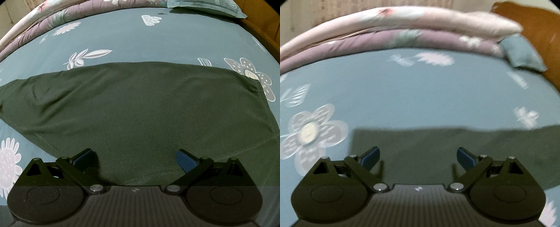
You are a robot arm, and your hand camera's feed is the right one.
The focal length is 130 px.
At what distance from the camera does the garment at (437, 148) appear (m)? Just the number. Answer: 0.194
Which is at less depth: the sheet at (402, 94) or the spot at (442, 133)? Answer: spot at (442, 133)
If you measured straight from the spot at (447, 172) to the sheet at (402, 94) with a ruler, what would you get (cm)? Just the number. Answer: 19.5
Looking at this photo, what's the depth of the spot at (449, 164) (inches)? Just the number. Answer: 7.0
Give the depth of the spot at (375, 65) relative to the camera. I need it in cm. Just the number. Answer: 39.7
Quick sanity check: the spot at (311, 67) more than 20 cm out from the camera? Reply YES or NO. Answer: YES.
